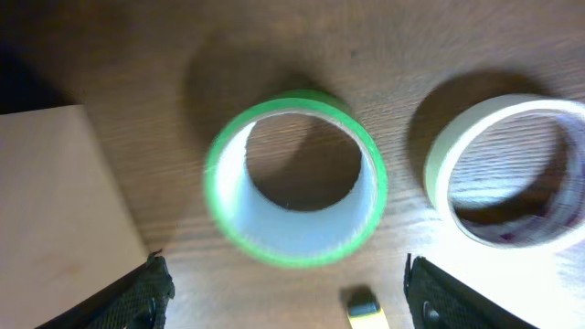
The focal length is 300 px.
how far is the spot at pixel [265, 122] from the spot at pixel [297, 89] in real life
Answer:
2.9 centimetres
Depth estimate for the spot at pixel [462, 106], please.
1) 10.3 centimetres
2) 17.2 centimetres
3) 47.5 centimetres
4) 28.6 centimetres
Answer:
2)
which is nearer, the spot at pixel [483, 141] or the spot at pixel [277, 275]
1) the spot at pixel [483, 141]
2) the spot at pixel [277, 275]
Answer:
1)
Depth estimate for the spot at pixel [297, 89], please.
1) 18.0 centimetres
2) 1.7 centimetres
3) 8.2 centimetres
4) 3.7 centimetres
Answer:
1)
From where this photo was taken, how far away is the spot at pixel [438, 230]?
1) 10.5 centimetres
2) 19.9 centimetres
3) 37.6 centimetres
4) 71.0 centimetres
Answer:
2)
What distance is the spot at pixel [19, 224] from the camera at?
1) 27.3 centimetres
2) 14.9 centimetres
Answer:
2)
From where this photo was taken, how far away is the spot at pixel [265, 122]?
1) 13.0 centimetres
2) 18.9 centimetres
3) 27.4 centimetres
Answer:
2)
